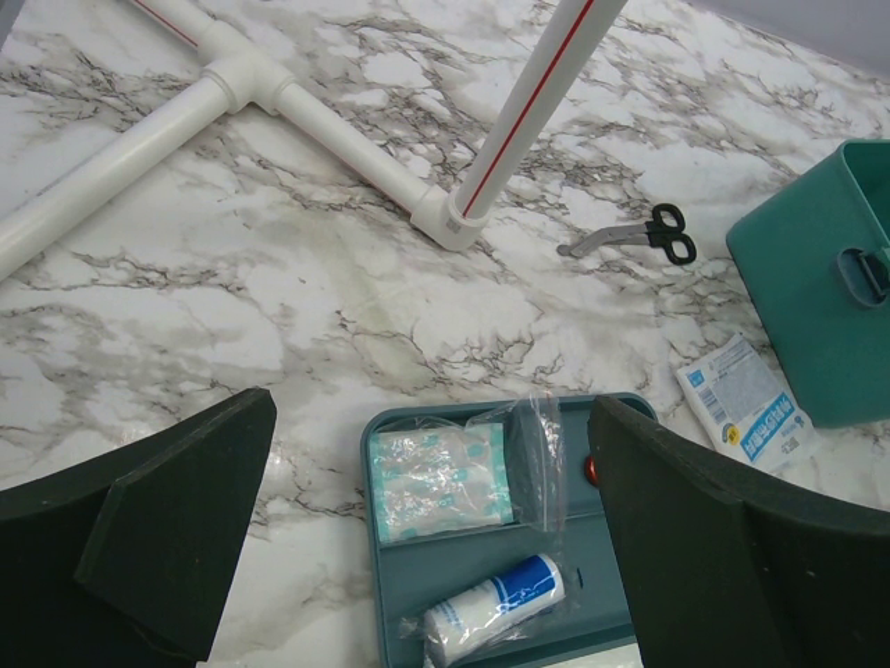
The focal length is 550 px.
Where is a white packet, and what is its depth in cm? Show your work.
Position in the image: (753, 418)
Endpoints: (713, 353), (782, 466)
Size in pixels = √((782 − 713)² + (466 − 353)²) = 132 px
Real size ≈ 10.2 cm
Depth = focal length × real size ÷ size in pixels = 550 × 10.2 ÷ 132 = 42.5 cm
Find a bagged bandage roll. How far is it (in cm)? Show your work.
Position in the image: (465, 622)
Endpoints: (426, 644), (558, 572)
Size in pixels = √((558 − 426)² + (644 − 572)²) = 150 px
Real size ≈ 8.8 cm
Depth = focal length × real size ÷ size in pixels = 550 × 8.8 ÷ 150 = 32.3 cm
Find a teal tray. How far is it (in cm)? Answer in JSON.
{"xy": [419, 571], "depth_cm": 32.8}
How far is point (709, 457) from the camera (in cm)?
9.8
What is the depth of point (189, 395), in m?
0.33
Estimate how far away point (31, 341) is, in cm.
31.0
